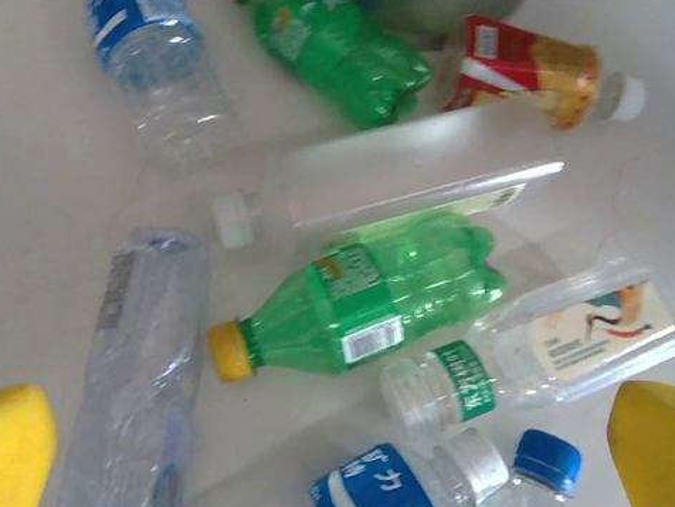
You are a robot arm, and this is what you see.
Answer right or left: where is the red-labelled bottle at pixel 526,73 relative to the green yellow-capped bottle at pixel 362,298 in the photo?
right
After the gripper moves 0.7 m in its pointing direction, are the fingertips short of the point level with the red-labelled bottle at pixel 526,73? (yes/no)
no
